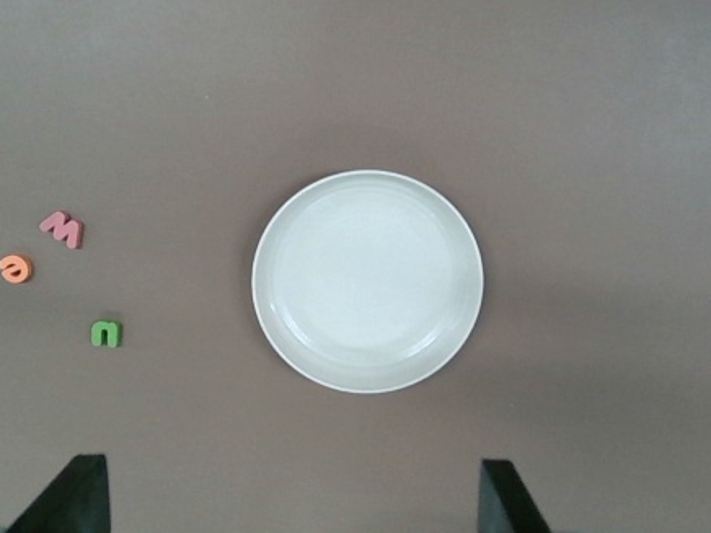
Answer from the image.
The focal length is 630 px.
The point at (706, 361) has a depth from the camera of 0.586 m.
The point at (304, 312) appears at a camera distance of 0.567 m.
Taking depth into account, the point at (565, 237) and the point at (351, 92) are 0.226 m apart.
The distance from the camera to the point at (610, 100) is 0.532 m.
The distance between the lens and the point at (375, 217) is 0.546 m.
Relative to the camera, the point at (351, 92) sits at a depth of 0.528 m.
